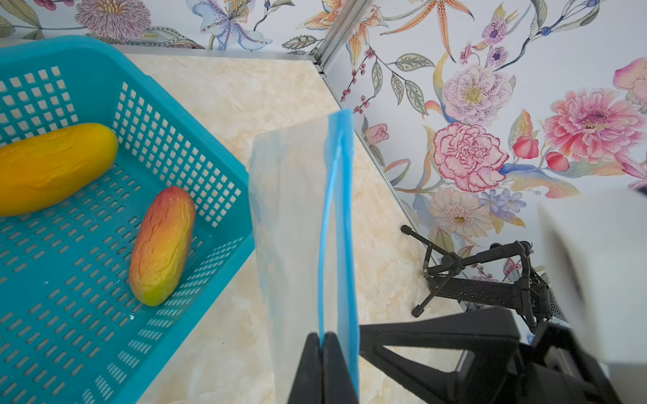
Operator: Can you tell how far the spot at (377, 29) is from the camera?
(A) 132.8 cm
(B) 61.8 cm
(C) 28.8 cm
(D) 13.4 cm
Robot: (B) 61.8 cm
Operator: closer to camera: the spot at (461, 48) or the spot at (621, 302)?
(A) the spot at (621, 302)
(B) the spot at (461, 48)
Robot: (A) the spot at (621, 302)
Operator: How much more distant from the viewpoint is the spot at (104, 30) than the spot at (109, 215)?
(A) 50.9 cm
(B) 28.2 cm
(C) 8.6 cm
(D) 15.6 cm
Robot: (C) 8.6 cm
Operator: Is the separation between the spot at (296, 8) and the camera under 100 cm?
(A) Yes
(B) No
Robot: (A) Yes
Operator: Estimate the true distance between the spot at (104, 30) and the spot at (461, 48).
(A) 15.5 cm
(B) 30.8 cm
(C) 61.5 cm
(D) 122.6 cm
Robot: (C) 61.5 cm
